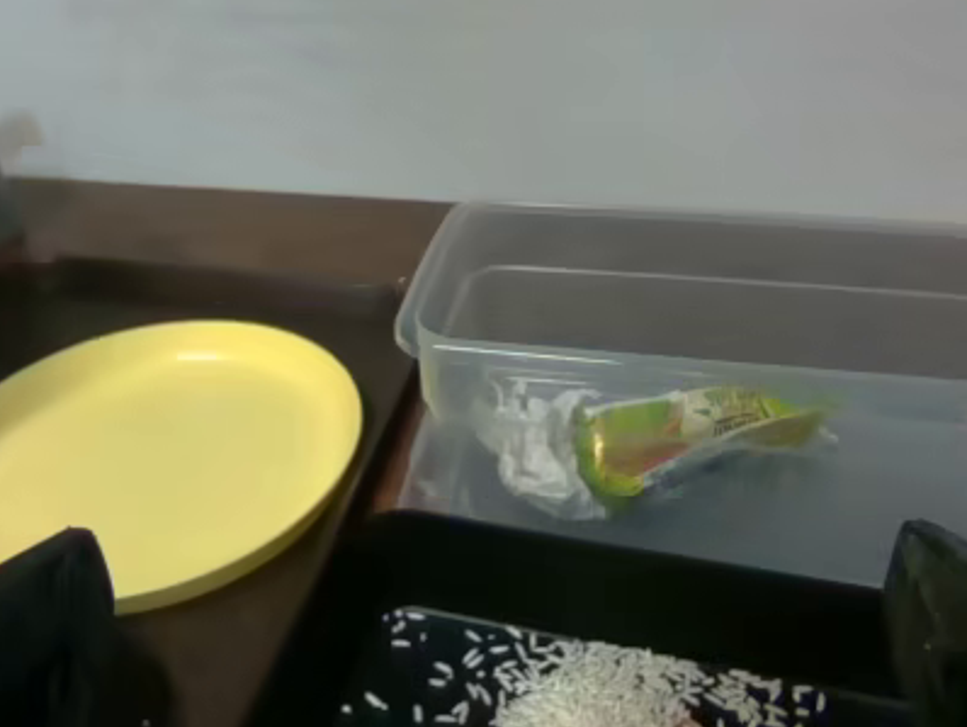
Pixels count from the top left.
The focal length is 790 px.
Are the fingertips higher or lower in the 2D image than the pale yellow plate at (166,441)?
Lower
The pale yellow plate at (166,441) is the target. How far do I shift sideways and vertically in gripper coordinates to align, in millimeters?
Left: 148 mm / down: 137 mm
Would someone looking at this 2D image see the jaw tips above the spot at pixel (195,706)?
Yes
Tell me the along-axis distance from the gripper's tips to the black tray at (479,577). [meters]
0.141 m
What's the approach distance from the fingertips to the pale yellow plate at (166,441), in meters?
0.235 m
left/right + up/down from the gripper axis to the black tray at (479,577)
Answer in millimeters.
Left: 1 mm / down: 130 mm
